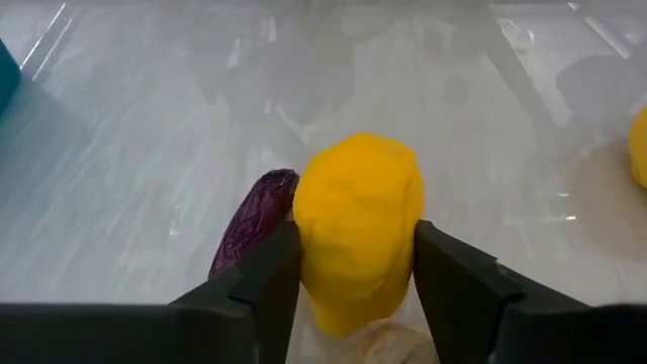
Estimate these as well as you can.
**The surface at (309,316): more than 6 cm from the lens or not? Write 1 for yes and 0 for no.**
1

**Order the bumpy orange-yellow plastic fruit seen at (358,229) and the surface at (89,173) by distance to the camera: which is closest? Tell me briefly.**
the bumpy orange-yellow plastic fruit seen at (358,229)

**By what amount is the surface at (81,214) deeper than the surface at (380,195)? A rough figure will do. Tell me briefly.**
4 cm farther.

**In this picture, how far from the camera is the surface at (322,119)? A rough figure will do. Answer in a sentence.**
The depth is 16 cm.

